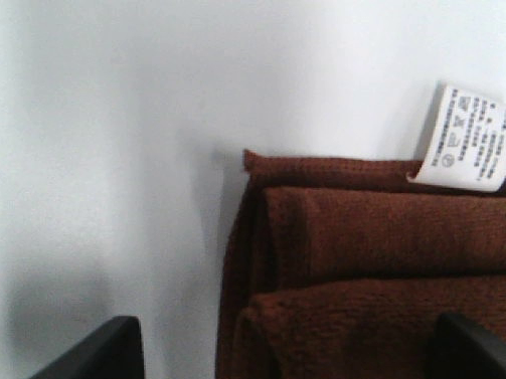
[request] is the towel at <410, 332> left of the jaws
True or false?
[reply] false
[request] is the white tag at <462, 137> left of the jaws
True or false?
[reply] false
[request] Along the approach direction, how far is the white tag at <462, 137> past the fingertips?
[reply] 4.5 cm
